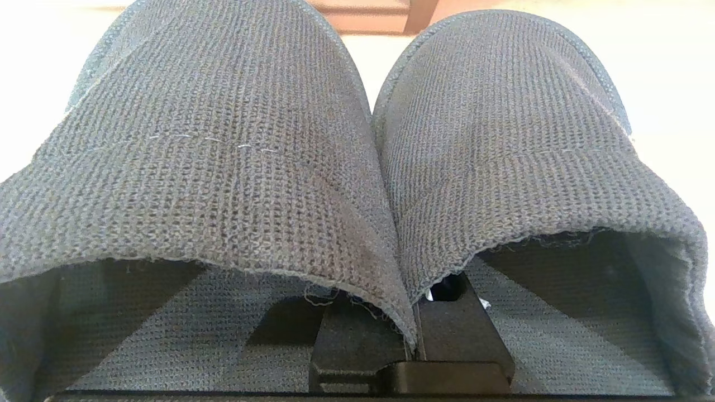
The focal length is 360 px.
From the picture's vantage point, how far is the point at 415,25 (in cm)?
55.9

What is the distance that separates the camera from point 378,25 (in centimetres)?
57.2

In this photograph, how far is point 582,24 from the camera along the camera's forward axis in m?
0.58

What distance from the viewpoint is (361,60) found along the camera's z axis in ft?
1.90
